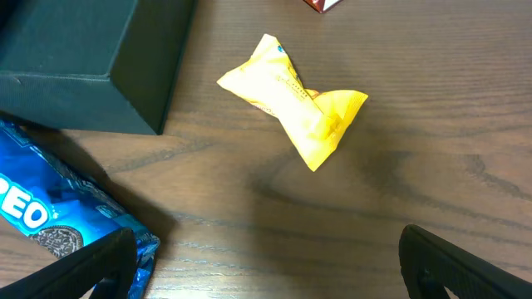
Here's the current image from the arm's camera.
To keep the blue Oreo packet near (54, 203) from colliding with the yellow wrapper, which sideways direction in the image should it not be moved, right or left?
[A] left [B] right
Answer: B
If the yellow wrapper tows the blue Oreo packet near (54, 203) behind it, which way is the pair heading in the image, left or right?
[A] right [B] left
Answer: A
